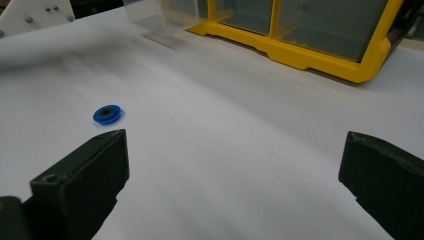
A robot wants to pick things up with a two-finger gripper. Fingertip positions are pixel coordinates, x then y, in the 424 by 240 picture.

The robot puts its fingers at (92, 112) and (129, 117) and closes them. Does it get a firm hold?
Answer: Yes

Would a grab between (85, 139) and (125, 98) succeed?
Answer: Yes

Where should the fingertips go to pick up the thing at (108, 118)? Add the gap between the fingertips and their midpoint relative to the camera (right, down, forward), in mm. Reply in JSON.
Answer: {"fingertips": [[85, 127], [130, 107]], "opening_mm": 51, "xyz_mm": [-114, -3, 240]}

